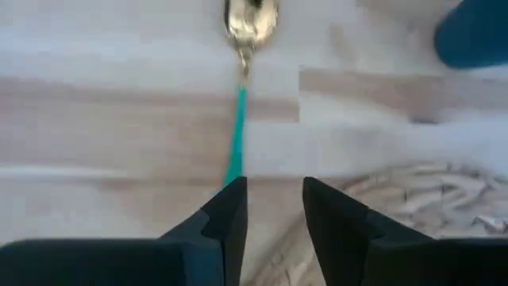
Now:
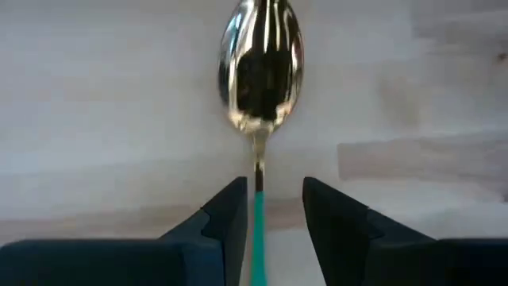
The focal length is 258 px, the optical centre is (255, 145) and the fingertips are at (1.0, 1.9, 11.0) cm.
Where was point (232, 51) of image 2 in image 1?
out of view
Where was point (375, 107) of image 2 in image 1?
[326, 46]
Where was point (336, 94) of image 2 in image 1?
[301, 33]
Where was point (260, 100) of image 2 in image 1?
[252, 14]
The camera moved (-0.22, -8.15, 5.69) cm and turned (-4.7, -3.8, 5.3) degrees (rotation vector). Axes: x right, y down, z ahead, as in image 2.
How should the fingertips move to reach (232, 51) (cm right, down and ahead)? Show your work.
In image 1: out of view, so can't triangulate
Estimated depth ~ 11.4 cm
Right of the camera = (x - centre x) * depth / focal length = (232 - 255) * 11.4 / 258 = -1.0 cm
Down from the camera = (y - centre y) * depth / focal length = (51 - 145) * 11.4 / 258 = -4.2 cm
Offset = (right, down, depth) - fingertips = (-1.0, -4.2, 11.4) - (1.0, 1.9, 11.0) = (-2.0, -6.1, 0.4) cm
Is that point where the fingertips would close? no
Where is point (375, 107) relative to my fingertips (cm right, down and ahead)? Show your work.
In image 1: (326, 46)
Lens distortion: small
With the camera's turn undone = (326, 46) rotated by (4.7, 3.8, -5.3) degrees = (337, 11)
Disparity in y = 11 - 107 = -96 px
Pixels from centre = 11 - 145 = -134 px
Depth = (focal length * move down - pixels from centre * move ahead) / disparity = (258 * (-8.15) - (-134) * 5.69) / (-96) = (-2102.7 - (-762.46)) / (-96) = -1340.24 / (-96) = 14.0 cm
Right of the camera = (x - centre x) * depth / focal length = (375 - 255) * 14.0 / 258 = 6.5 cm
Down from the camera = (y - centre y) * depth / focal length = (107 - 145) * 14.0 / 258 = -2.1 cm
Offset = (right, down, depth) - fingertips = (6.5, -2.1, 14.0) - (1.0, 1.9, 11.0) = (5.5, -4.0, 3.0) cm
Is that point where the fingertips would close? no
